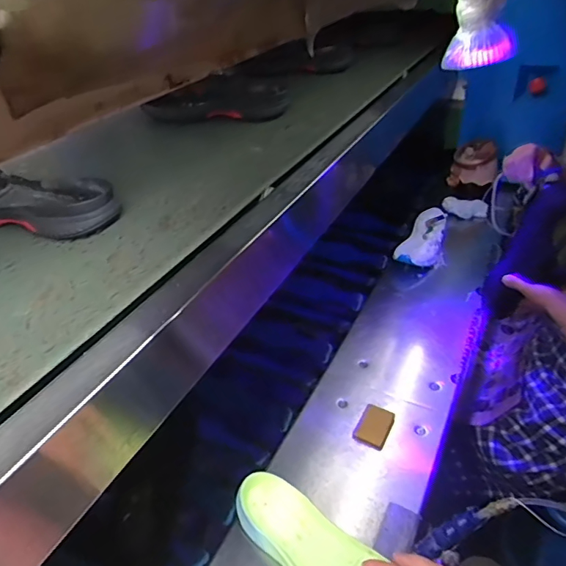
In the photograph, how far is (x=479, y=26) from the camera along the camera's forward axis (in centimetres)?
70.1

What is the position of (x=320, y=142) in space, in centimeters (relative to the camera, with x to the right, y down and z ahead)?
(6.2, -23.2, 78.1)

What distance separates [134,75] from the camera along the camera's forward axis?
192 millimetres

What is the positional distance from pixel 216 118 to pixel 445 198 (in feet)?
2.807

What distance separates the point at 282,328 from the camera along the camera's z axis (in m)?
1.162

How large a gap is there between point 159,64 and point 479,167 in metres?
1.424

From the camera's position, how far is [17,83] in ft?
0.496

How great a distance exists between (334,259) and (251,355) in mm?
457

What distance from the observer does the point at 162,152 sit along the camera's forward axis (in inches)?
38.89

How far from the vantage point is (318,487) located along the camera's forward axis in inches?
29.06

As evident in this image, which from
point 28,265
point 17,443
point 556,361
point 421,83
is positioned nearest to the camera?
point 17,443

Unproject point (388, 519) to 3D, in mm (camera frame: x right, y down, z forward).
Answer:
(155, 345, 691)

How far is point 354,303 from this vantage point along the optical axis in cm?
119.0

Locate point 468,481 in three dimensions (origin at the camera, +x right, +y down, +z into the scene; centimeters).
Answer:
(43.9, 46.9, 111.8)

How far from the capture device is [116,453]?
0.705 meters

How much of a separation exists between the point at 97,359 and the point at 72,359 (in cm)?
3.6

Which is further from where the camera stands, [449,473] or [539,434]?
[449,473]

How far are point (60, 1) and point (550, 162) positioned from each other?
903 mm

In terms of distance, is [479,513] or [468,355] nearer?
[479,513]

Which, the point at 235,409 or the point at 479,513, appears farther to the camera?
the point at 235,409

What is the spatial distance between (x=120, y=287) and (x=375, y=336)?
25.90 inches

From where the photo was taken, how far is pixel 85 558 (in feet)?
2.207

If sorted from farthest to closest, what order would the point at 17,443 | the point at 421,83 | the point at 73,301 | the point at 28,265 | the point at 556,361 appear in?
1. the point at 421,83
2. the point at 556,361
3. the point at 28,265
4. the point at 73,301
5. the point at 17,443
